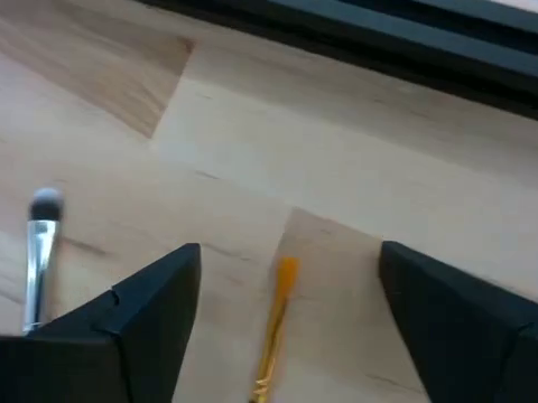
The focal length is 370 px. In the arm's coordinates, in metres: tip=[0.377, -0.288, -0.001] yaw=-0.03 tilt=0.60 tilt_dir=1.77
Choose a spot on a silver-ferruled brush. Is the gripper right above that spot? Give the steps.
Silver-ferruled brush: at (40, 252)
Where the gripper would land: (300, 260)
Error right in the picture: about -0.086 m
Error up in the picture: about 0.002 m
Picture right, in the arm's axes = (cos(yaw), sin(yaw)) = (cos(-0.03), sin(-0.03)) = (1.000, -0.030)
Picture up, in the arm's axes = (-sin(yaw), cos(yaw)) = (0.030, 1.000)
Move = error right * picture right + error up * picture up = -0.086 * (1.000, -0.030) + 0.002 * (0.030, 1.000) = (-0.086, 0.005) m
New position = tip + move = (0.377, -0.288) + (-0.086, 0.005) = (0.291, -0.283) m
Distance to move = sqrt((-0.086)^2 + 0.005^2) = 0.086 m
Lined up (within 0.02 m)? 0.086 >= 0.02, so no
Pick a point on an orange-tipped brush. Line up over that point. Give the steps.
Orange-tipped brush: at (274, 325)
Where the gripper would land: (300, 260)
Error right in the picture: about -0.008 m
Error up in the picture: about -0.019 m
Picture right, in the arm's axes = (cos(yaw), sin(yaw)) = (cos(-0.03), sin(-0.03)) = (1.000, -0.030)
Picture up, in the arm's axes = (-sin(yaw), cos(yaw)) = (0.030, 1.000)
Move = error right * picture right + error up * picture up = -0.008 * (1.000, -0.030) + (-0.019) * (0.030, 1.000) = (-0.009, -0.019) m
New position = tip + move = (0.377, -0.288) + (-0.009, -0.019) = (0.368, -0.307) m
Distance to move = sqrt((-0.009)^2 + (-0.019)^2) = 0.021 m
Lined up before the move (within 0.02 m)? 0.021 >= 0.02, so no
